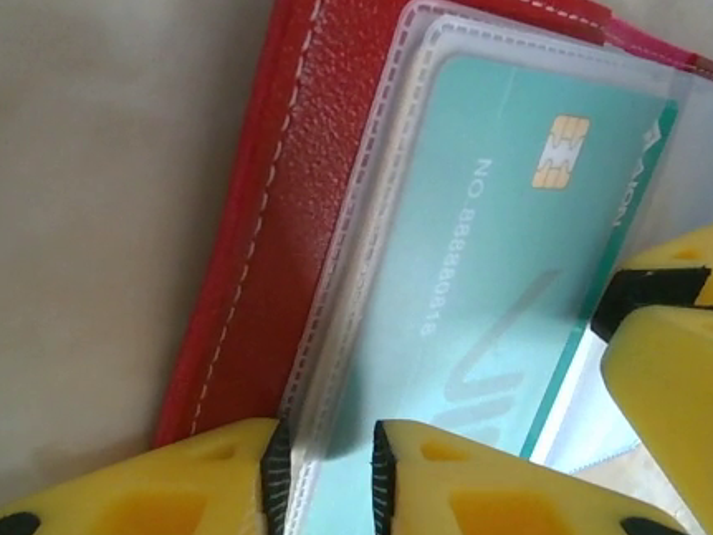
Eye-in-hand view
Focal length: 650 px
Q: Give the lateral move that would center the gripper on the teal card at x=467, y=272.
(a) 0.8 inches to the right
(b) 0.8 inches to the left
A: (a) 0.8 inches to the right
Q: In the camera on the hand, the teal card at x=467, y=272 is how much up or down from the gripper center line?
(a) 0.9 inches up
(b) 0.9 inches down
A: (a) 0.9 inches up
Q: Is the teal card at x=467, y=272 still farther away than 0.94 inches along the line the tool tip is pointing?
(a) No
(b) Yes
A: (a) No
